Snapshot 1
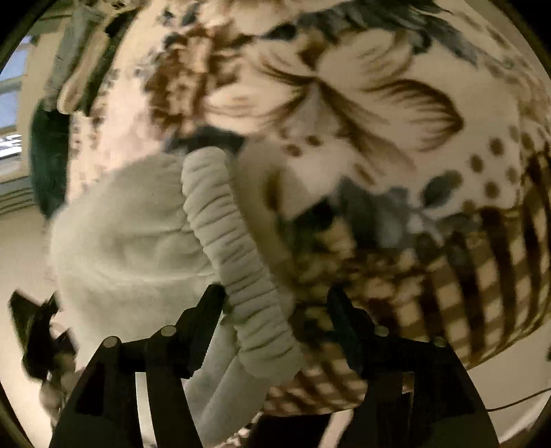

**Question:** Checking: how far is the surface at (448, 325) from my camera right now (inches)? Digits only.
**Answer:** 3.7

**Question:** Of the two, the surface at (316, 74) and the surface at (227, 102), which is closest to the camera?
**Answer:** surface at (316, 74)

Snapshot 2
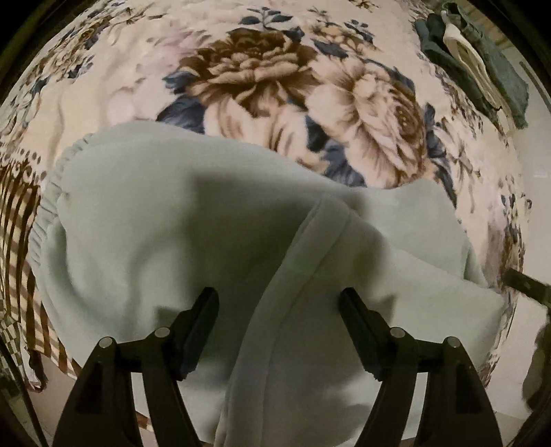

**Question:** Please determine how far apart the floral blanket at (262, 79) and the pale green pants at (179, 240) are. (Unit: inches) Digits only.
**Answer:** 6.8

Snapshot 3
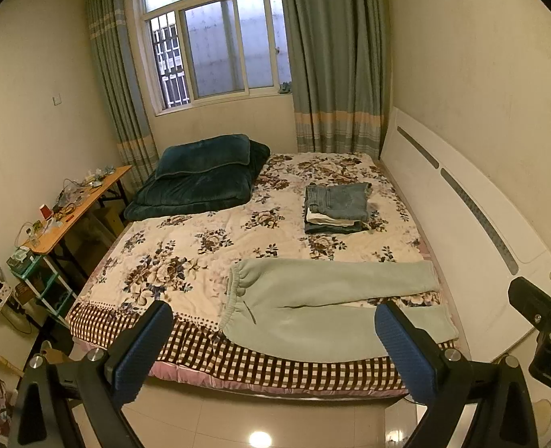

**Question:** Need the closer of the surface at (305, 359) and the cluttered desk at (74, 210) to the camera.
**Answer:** surface at (305, 359)

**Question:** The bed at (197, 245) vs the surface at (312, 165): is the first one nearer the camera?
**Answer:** yes

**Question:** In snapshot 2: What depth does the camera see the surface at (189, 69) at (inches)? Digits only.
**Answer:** 6.2

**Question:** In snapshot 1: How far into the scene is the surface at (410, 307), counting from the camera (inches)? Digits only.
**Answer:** 4.1

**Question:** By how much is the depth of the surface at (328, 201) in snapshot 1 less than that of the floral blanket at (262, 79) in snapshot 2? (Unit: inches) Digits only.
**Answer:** 2.0

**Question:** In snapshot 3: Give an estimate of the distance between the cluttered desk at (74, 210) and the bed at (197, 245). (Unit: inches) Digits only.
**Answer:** 41.4

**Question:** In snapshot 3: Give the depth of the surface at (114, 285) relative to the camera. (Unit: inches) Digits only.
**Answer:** 41.4

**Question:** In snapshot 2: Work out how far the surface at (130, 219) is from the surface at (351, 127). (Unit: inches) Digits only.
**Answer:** 8.1

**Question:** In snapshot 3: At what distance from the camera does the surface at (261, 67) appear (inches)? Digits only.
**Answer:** 76.5

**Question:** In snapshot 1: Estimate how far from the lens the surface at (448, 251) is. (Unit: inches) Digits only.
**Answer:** 3.6

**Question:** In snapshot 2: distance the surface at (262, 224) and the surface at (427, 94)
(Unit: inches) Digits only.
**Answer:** 13.4

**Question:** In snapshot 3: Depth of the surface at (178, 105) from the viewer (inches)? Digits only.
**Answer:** 87.7

